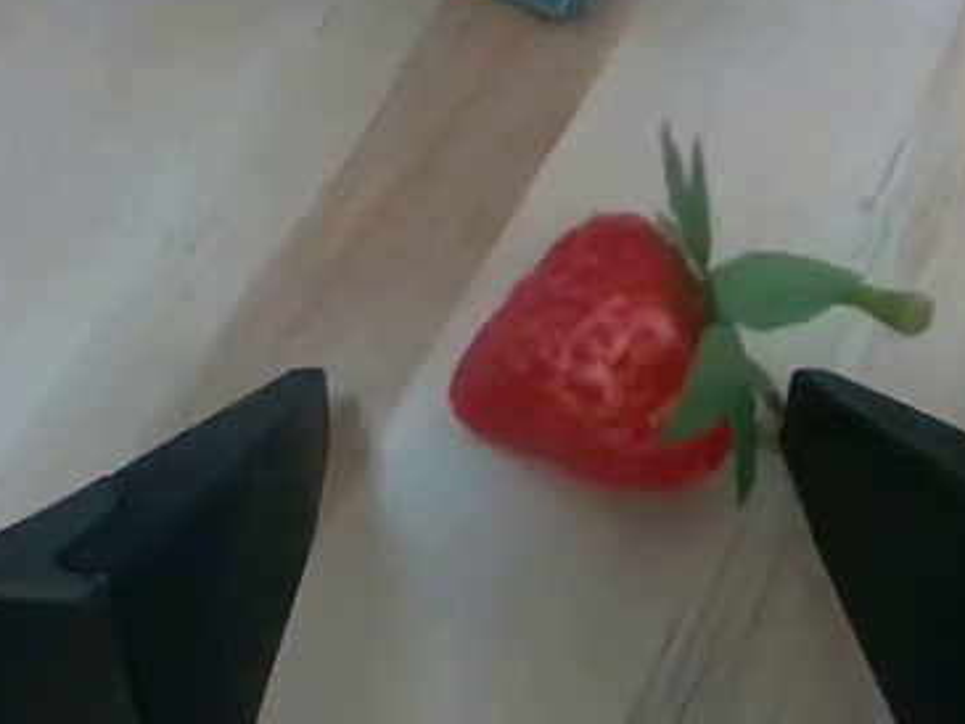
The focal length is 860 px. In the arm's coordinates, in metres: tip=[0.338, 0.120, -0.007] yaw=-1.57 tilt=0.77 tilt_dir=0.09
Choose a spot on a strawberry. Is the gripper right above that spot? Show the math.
Strawberry: pixel (604, 355)
Where the gripper would land: (576, 406)
Offset right in the image ≈ 0.003 m
Offset up in the image ≈ -0.001 m
Image right, in the arm's axes = (cos(yaw), sin(yaw)) = (cos(-1.57), sin(-1.57)) = (0.001, -1.000)
Image up, in the arm's axes = (-sin(yaw), cos(yaw)) = (1.000, 0.001)
Move = offset right × image right + offset up × image up = 0.003 × (0.001, -1.000) + (-0.001) × (1.000, 0.001) = (-0.001, -0.003) m
Target = tip + move = (0.338, 0.120) + (-0.001, -0.003) = (0.337, 0.117) m
Distance to move = √((-0.001)² + (-0.003)²) = 0.003 m
Lined up (within 0.02 m)? 0.003 < 0.02, so yes
